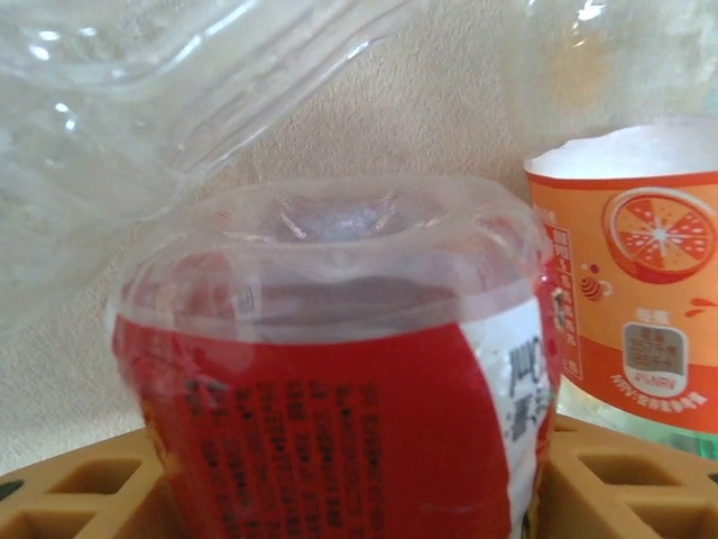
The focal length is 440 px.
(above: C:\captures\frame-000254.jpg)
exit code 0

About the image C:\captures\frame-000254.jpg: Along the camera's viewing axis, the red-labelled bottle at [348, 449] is 2.1 inches out.
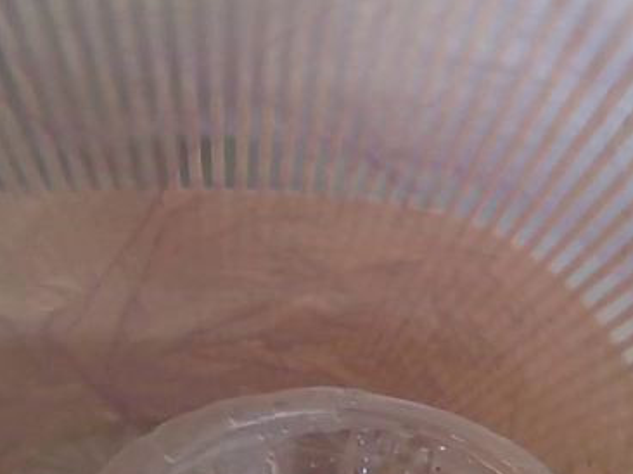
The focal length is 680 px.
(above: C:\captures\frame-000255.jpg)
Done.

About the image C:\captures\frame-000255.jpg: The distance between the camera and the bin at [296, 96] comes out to 5.4 inches.
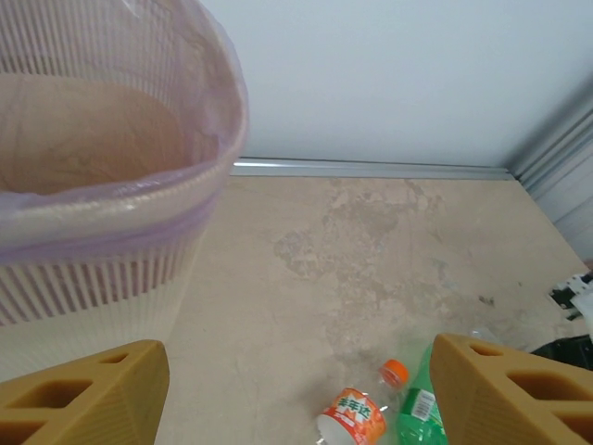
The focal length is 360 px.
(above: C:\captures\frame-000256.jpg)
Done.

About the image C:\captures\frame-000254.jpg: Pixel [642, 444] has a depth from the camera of 2.8 inches.
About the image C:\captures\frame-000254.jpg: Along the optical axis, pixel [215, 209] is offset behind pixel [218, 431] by 1.5 inches.
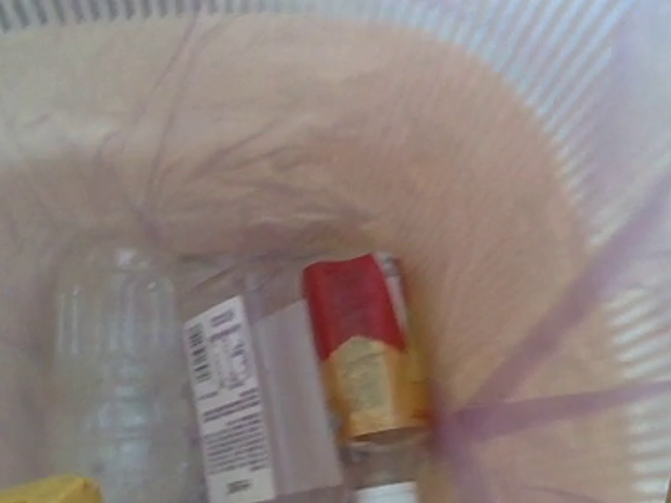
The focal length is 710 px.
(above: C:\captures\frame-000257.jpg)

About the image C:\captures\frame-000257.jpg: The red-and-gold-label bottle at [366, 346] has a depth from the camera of 13.6 inches.
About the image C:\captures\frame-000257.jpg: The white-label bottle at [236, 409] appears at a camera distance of 13.4 inches.
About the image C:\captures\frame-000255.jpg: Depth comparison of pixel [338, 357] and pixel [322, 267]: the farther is pixel [338, 357].
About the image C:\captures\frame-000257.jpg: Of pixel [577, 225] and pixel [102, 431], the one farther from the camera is pixel [102, 431].
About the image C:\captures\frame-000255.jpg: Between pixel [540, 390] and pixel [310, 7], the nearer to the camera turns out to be pixel [310, 7].
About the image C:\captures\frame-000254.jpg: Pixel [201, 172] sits 3.6 inches from the camera.
